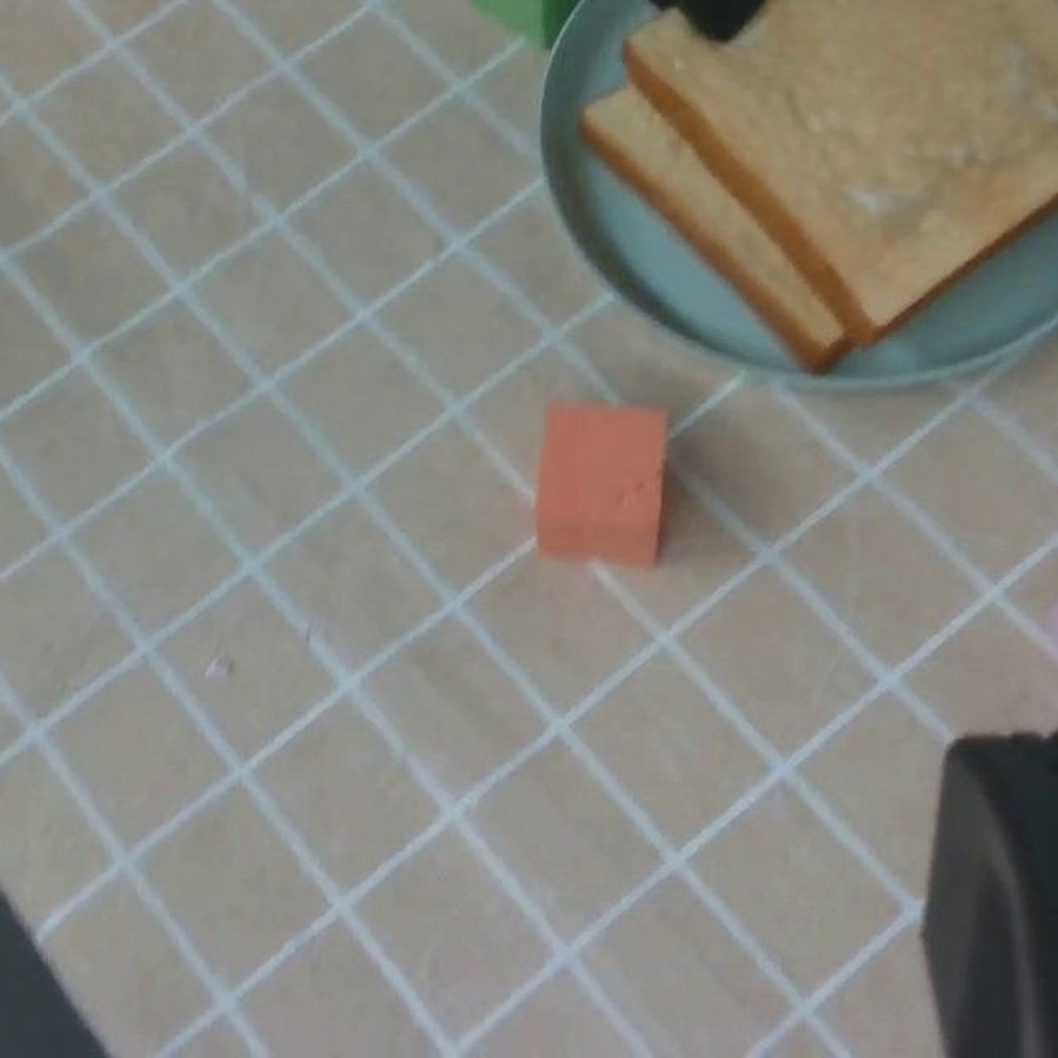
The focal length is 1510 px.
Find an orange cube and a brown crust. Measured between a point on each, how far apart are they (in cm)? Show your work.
Orange cube: pixel (604, 440), depth ≈ 42.2 cm
Brown crust: pixel (812, 353), depth ≈ 44.7 cm
Difference in the image plane ≈ 6.9 cm
Depth difference = 44.7 - 42.2 = 2.5 cm
Straight-line distance = √(difference in the image plane² + depth difference²) = √(6.9² + 2.5²) = 7.3 cm
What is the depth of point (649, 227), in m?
0.484
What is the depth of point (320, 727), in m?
0.434
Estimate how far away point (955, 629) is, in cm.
42.5
